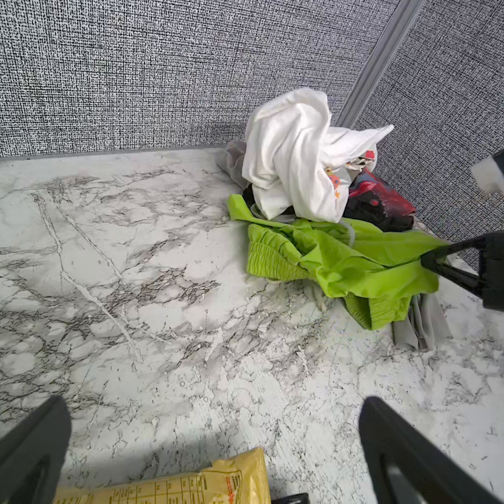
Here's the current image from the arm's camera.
Q1. Compute the lateral displacement of the cloth near column 375, row 274 from the center of the fingertips.
A1. 21.9 centimeters to the right

Q2. How much approach distance remains between the fingertips and the cloth near column 375, row 274?
A2. 27.4 centimeters

